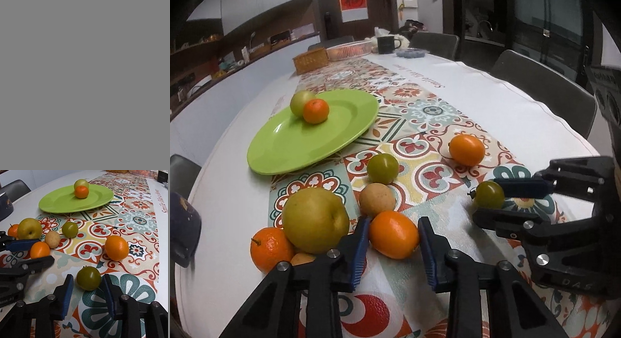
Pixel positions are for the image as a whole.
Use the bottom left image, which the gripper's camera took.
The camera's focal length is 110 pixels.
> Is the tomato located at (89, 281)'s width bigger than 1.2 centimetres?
yes
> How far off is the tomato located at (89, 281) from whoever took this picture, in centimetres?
approx. 10.9 centimetres
